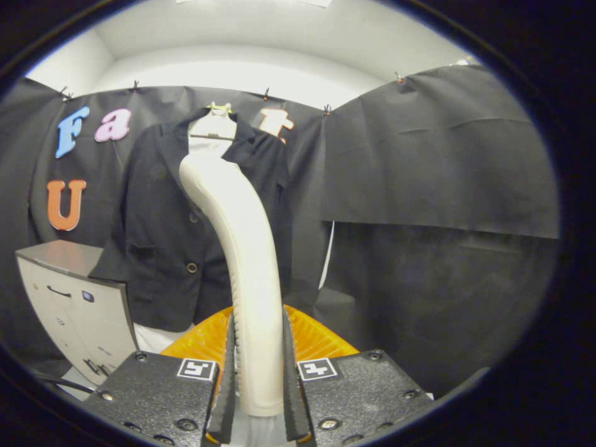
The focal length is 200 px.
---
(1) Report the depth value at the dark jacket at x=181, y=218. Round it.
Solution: 0.38 m
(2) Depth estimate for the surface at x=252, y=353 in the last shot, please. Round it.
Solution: 0.08 m
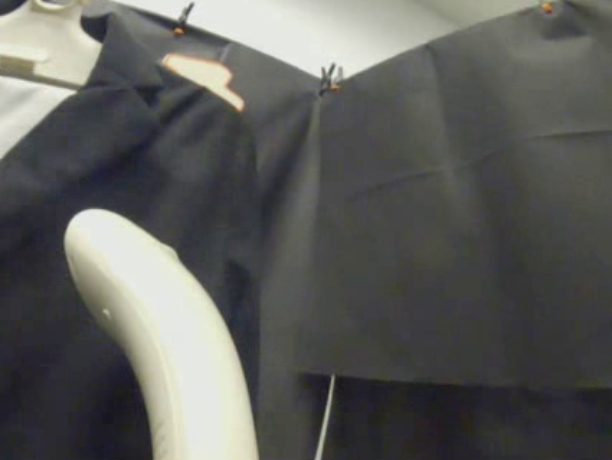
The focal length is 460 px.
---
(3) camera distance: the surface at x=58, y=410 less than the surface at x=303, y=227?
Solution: yes
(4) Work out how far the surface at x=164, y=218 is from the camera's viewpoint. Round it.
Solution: 0.28 m
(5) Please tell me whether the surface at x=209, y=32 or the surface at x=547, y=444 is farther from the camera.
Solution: the surface at x=209, y=32
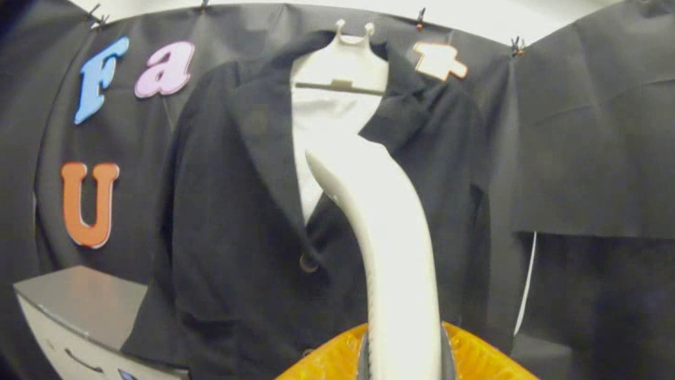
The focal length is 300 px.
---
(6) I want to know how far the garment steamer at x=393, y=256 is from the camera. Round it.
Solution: 0.12 m
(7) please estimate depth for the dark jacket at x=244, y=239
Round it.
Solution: 0.30 m
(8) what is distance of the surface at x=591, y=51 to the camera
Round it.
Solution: 0.49 m
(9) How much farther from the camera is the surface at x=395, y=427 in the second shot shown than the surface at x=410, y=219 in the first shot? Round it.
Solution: 0.11 m
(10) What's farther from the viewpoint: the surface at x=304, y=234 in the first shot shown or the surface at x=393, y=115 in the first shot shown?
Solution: the surface at x=304, y=234 in the first shot shown
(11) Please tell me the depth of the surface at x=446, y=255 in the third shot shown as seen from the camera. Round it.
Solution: 0.33 m
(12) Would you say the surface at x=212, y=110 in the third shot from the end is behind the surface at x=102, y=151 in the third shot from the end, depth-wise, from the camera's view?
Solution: no
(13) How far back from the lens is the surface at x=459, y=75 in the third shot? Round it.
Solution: 0.89 m
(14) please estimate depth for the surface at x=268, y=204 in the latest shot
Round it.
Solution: 0.31 m
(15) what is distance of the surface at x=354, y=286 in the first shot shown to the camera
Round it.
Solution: 0.91 m
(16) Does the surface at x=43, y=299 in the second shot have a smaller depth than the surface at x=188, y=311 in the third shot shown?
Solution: yes
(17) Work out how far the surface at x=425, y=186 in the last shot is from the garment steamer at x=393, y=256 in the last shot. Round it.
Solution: 0.24 m
